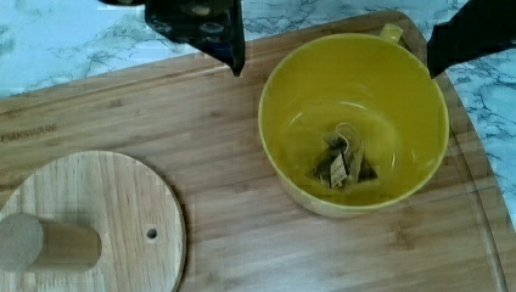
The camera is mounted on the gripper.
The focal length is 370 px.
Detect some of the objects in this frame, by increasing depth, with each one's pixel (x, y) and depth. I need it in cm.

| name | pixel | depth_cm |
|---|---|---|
| tea bag | [343, 163] | 26.4 |
| round wooden lid | [138, 219] | 26.7 |
| yellow mug | [374, 84] | 26.9 |
| wooden cutting board | [188, 118] | 31.8 |

